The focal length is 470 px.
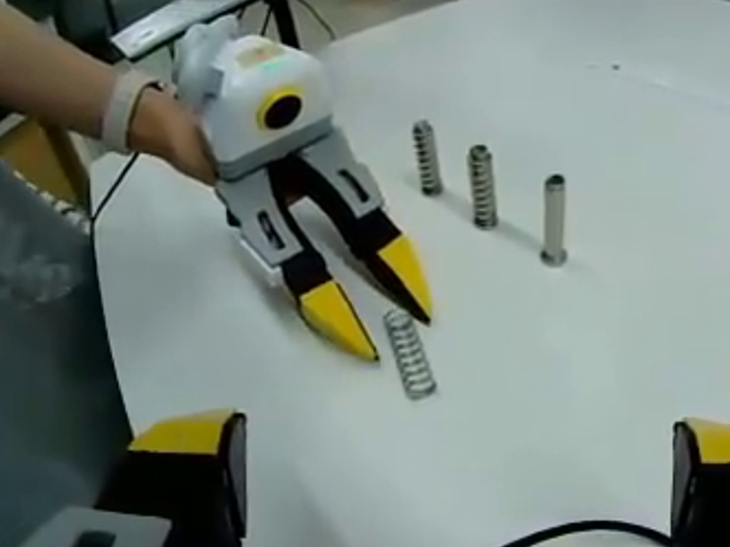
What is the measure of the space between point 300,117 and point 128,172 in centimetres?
40.3

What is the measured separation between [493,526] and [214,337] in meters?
0.201

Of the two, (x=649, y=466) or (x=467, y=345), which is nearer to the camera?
(x=649, y=466)

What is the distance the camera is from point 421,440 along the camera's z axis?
207 mm

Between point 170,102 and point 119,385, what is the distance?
0.622 feet

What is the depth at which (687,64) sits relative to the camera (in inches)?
16.92

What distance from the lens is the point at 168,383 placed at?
0.270 meters

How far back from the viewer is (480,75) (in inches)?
19.68

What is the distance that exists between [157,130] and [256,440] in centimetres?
20.0

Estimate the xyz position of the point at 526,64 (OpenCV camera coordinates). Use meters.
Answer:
(0.192, -0.254, 0.502)

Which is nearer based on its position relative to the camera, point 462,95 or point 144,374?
point 144,374

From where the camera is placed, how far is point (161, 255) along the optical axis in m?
0.375

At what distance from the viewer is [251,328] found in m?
0.288

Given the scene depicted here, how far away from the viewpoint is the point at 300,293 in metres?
0.245

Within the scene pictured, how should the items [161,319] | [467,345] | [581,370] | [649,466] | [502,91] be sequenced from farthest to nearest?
[502,91] → [161,319] → [467,345] → [581,370] → [649,466]

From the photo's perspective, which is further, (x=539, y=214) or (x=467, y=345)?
(x=539, y=214)

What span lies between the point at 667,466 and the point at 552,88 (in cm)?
40.6

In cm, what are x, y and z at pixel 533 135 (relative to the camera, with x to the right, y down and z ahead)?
(14.6, -12.2, 37.8)

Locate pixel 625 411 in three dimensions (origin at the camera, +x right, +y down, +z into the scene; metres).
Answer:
(0.117, 0.068, 0.186)

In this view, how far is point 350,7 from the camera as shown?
4.220m

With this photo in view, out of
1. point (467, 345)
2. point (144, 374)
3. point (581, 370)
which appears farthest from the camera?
point (144, 374)

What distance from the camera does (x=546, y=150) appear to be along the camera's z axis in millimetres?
355

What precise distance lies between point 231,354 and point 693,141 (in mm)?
398
